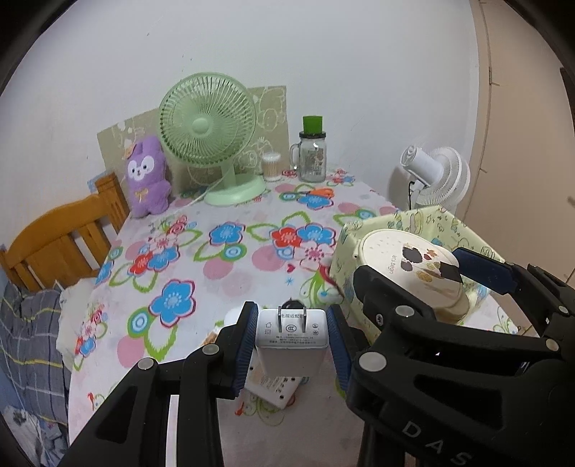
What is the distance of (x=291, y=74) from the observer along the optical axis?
0.500m

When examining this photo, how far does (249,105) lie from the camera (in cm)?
36.3

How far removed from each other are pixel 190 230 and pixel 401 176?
862 millimetres

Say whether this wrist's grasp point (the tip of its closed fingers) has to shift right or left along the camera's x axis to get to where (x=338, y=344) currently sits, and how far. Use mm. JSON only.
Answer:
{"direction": "right", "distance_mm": 21}

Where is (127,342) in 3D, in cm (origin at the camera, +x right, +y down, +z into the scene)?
(-23.9, 13.5, 24.0)

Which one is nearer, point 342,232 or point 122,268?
point 342,232

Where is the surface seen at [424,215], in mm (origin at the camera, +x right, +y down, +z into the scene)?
(203, -53, 287)

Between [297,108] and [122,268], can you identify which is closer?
[122,268]

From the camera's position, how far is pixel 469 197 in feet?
3.051

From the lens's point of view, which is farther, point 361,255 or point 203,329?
point 203,329

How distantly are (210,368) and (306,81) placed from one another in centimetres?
72.6

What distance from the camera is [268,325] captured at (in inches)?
4.37

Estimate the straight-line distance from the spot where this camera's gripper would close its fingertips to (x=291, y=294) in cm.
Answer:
17.8

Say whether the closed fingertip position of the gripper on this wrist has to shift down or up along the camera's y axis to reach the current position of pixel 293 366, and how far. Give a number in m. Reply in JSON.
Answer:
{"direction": "down", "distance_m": 0.038}

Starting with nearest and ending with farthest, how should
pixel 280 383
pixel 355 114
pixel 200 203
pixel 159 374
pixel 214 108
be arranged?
1. pixel 159 374
2. pixel 280 383
3. pixel 214 108
4. pixel 200 203
5. pixel 355 114

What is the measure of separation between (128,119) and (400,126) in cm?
95.4

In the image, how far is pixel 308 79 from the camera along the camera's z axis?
0.522 m

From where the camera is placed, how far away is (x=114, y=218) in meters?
0.539

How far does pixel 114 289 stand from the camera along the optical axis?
0.320 meters

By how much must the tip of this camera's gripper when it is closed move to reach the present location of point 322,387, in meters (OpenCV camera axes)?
(0.035, 0.111, 0.073)

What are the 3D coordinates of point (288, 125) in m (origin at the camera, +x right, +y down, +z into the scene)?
(-0.005, -0.388, 0.605)

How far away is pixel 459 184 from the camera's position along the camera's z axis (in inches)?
22.28

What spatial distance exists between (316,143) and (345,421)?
1.899 feet

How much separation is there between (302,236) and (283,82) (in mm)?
484

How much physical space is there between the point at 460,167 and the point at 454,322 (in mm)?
759

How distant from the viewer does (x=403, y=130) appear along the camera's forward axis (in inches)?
27.97

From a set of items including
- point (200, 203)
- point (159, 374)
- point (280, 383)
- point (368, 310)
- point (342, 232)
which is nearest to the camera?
point (159, 374)
